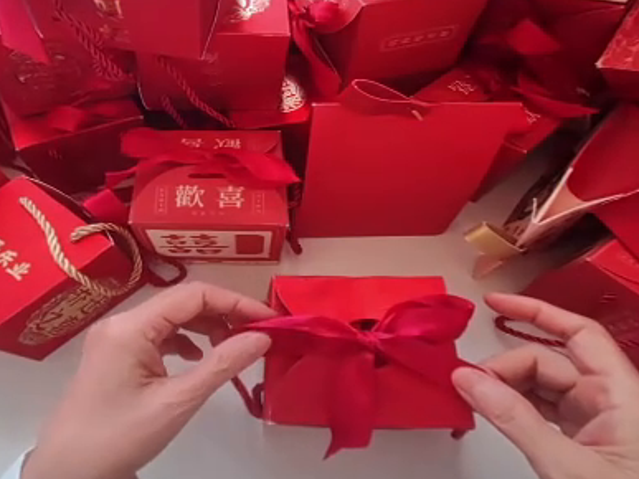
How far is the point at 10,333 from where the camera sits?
0.276 meters

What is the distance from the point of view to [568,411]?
0.277 m

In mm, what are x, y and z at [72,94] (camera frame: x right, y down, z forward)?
(-161, -123, 305)

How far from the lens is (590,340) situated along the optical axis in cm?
25.9

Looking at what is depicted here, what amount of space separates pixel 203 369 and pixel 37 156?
0.222m

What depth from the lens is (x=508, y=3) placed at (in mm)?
326

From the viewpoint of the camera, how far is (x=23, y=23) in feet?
0.658

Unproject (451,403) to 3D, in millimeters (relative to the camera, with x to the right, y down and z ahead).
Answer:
(55, 92, 269)

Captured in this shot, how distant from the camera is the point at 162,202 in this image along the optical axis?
29.6 cm

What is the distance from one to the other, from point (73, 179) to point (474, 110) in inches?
10.70

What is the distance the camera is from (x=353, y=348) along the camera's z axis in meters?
0.262

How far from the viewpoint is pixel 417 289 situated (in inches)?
11.57

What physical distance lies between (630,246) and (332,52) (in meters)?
0.234

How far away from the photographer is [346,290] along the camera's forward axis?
0.945 feet

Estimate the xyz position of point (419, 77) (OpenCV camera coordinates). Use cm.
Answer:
(7.3, -15.8, 37.6)

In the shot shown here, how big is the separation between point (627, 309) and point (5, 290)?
0.335 m
